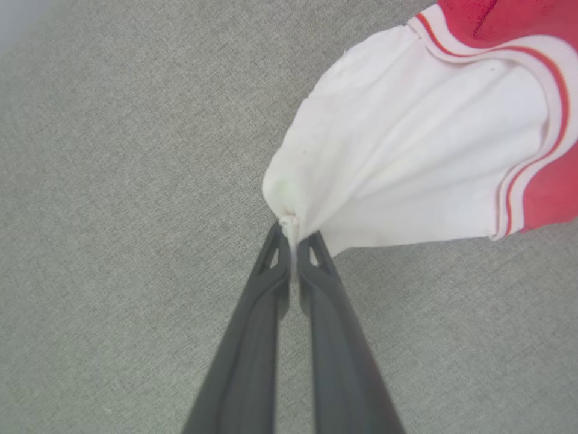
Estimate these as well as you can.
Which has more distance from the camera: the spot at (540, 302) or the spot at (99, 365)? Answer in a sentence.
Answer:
The farther one is the spot at (99, 365).
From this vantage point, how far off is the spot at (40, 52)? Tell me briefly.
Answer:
Estimated at 22.1 cm.
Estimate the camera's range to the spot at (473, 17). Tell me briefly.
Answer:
14.1 cm from the camera.
